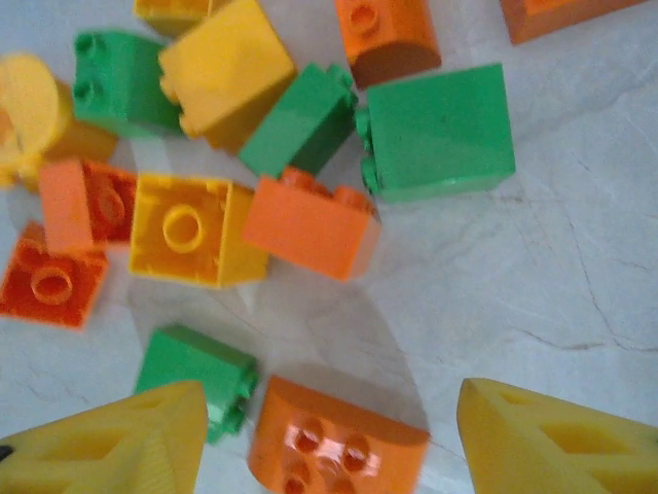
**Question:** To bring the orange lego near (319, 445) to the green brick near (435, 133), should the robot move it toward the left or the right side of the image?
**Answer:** right

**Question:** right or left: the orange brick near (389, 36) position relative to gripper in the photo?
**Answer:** right

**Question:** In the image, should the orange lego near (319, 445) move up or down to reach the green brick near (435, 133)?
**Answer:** up

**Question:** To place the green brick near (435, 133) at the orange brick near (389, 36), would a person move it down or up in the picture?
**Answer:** up

